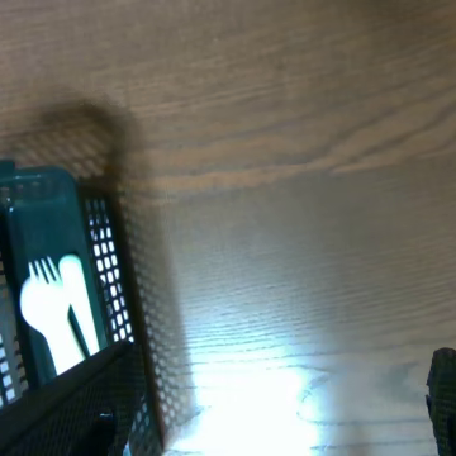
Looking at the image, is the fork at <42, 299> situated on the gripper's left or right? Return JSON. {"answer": "left"}
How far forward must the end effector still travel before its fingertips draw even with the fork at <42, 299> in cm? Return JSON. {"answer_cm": 23.7}
